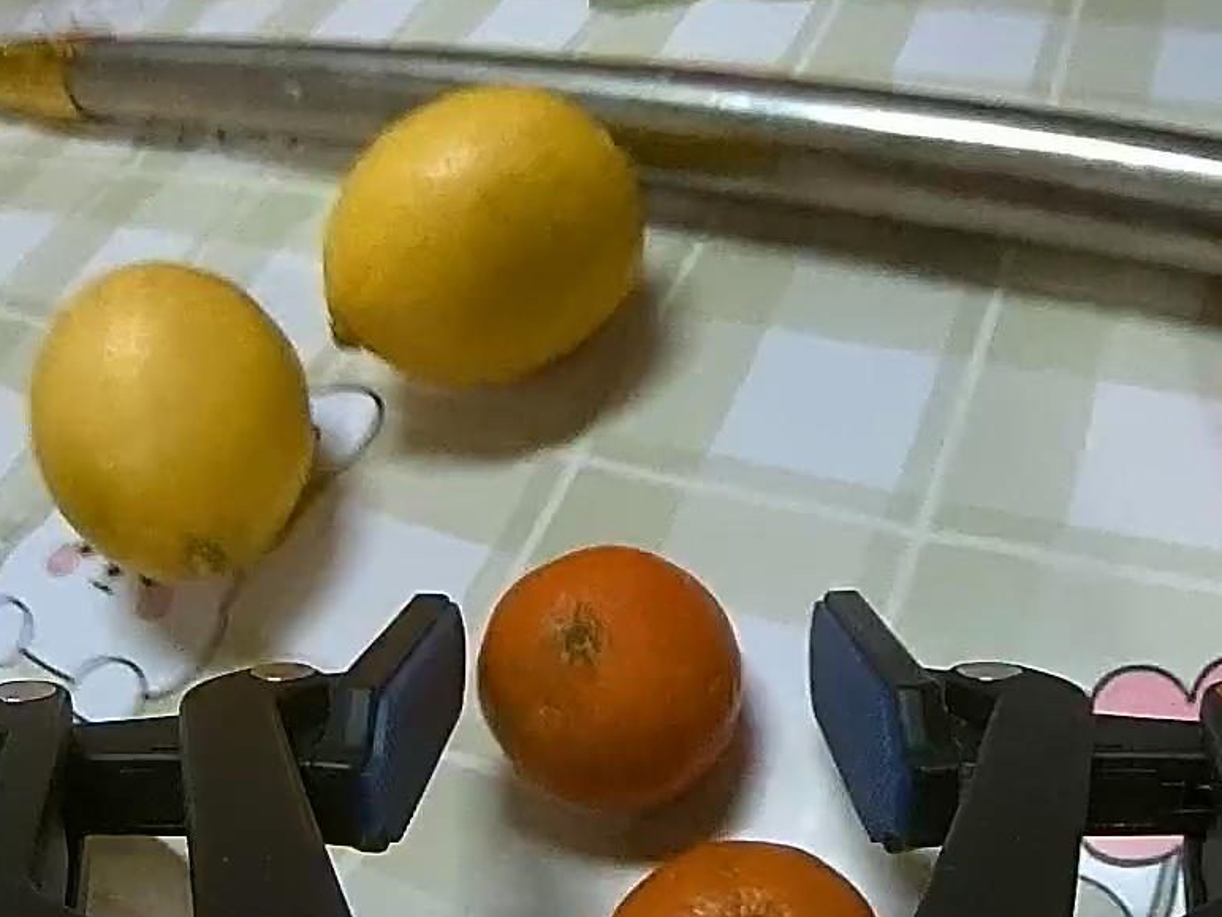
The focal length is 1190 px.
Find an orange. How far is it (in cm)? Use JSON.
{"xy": [608, 677], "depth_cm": 13.4}
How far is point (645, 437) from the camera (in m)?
0.224
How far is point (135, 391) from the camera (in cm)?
19.3
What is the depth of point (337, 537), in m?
0.223
